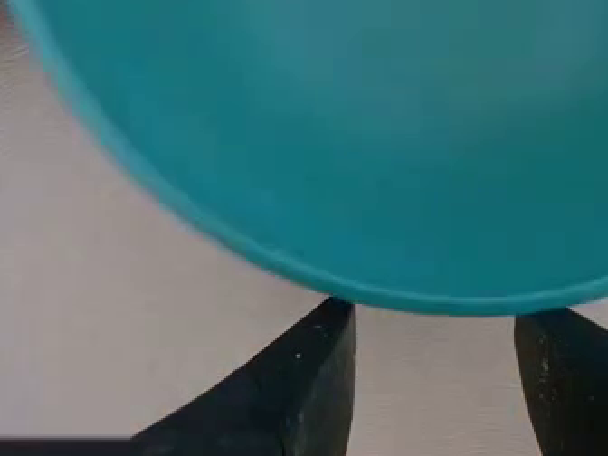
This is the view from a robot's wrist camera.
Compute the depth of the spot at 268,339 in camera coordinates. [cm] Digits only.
16.6

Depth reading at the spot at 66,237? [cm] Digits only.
16.6

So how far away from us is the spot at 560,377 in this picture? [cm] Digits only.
8.1

